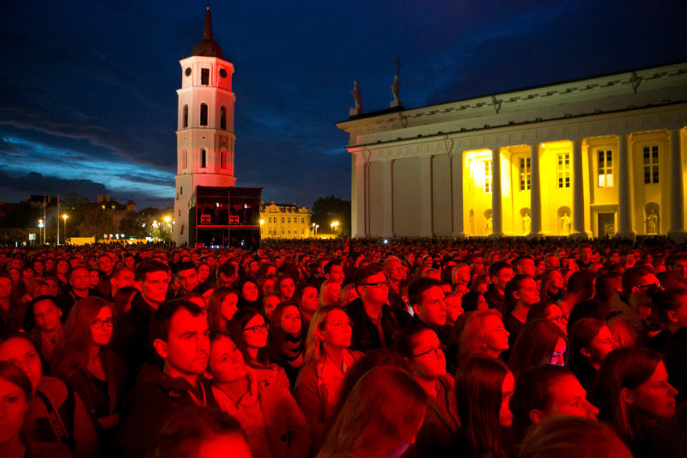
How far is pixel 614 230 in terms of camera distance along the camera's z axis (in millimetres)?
38156

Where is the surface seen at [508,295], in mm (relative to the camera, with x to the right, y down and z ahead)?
(2172, 869, 6234)

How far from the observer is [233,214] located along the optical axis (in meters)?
36.3

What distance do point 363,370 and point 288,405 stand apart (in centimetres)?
88

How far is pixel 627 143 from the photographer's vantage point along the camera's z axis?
112 ft

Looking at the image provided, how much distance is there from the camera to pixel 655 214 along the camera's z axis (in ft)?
118

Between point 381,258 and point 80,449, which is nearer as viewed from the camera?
point 80,449

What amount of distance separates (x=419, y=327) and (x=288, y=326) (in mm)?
1857

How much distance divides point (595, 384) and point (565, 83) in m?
45.8

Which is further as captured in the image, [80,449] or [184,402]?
[80,449]

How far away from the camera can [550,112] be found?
3753 centimetres

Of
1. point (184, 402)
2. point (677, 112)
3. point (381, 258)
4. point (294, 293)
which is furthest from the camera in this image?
point (677, 112)

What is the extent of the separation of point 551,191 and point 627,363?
41.6 m

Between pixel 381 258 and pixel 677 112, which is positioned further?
pixel 677 112

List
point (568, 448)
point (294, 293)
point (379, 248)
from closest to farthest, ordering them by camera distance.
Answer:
point (568, 448) → point (294, 293) → point (379, 248)

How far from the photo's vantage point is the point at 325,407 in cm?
365

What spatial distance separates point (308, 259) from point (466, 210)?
30.6 meters

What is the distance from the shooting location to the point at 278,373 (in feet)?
12.4

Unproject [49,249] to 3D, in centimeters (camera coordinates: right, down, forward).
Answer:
(-1166, 82, 1881)

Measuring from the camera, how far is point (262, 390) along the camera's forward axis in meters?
3.49

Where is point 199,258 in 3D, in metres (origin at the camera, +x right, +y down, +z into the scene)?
(-4.54, 0.92, 14.99)

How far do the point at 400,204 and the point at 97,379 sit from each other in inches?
1725

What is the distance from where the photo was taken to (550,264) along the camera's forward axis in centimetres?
1143
